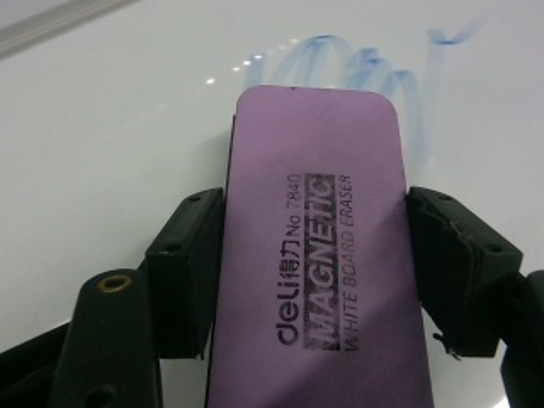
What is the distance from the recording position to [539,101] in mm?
151

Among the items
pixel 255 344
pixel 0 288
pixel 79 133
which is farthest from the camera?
pixel 79 133

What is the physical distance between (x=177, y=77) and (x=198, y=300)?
11.6 centimetres

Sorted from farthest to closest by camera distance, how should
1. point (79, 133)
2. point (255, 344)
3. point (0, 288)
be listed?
point (79, 133) → point (0, 288) → point (255, 344)

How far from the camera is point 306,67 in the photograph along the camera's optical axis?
16.0cm

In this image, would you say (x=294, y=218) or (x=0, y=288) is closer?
(x=294, y=218)

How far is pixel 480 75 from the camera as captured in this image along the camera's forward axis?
157mm

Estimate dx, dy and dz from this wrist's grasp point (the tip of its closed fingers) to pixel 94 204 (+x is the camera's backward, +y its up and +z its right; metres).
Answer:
(-0.022, 0.007, -0.077)

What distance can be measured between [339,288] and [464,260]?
0.086ft

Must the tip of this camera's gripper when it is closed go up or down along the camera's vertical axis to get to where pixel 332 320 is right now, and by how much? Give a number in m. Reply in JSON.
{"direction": "down", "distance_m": 0.017}

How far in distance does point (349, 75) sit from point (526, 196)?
3.30 inches

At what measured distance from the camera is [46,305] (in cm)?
12.1

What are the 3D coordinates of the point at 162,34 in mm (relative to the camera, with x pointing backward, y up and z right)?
(-170, 78, -50)

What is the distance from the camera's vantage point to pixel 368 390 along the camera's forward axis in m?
0.072

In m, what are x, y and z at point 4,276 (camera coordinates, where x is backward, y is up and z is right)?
(-0.125, -0.024, -0.090)

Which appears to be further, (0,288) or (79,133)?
(79,133)

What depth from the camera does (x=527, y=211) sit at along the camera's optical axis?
5.13 inches

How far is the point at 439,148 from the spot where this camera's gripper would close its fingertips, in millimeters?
67

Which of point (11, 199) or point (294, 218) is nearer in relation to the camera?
point (294, 218)

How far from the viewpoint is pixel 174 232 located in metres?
0.076

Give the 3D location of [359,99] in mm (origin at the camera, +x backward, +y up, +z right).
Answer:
(-104, 30, 25)

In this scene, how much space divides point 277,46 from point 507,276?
0.136m

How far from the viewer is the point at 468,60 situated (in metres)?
0.161

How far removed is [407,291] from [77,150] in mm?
130

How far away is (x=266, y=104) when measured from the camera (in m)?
0.103

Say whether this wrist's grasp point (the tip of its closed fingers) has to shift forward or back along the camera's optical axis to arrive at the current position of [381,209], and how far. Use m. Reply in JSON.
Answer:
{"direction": "back", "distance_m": 0.023}

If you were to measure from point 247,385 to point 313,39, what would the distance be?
0.483ft
